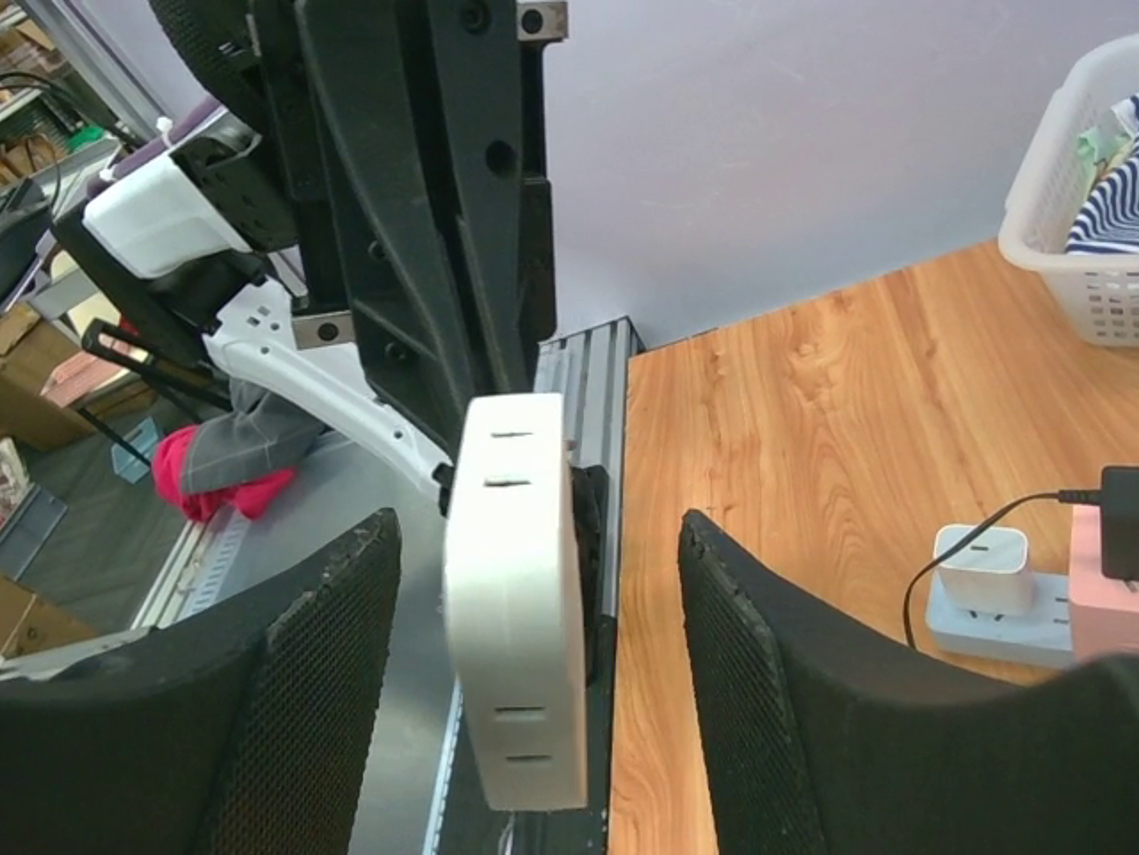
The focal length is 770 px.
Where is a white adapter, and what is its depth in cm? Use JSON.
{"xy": [511, 526], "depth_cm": 10.9}
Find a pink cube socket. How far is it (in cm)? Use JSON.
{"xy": [1129, 618], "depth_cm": 32.7}
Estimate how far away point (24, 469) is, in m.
3.804
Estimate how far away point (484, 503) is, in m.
0.112
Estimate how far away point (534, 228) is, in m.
0.214
